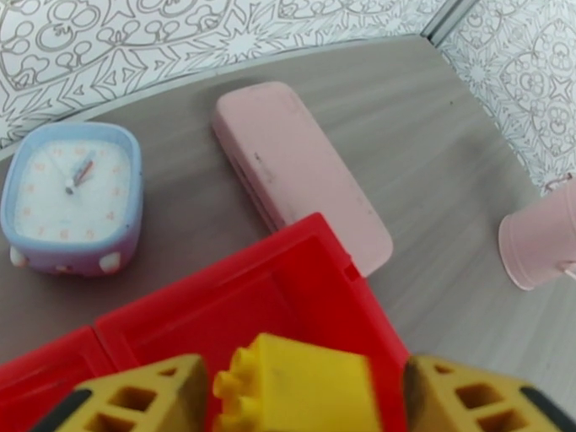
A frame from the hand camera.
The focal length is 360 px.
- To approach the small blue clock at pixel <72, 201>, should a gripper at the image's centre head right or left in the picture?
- left
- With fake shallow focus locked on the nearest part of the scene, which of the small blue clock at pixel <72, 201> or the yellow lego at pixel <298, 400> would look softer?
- the small blue clock
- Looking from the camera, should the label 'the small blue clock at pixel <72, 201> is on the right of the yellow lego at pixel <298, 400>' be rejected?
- yes
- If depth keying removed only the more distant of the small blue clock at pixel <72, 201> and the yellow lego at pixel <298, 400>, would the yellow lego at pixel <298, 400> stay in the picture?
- yes
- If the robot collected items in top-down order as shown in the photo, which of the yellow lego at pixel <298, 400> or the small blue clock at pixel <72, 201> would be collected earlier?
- the small blue clock
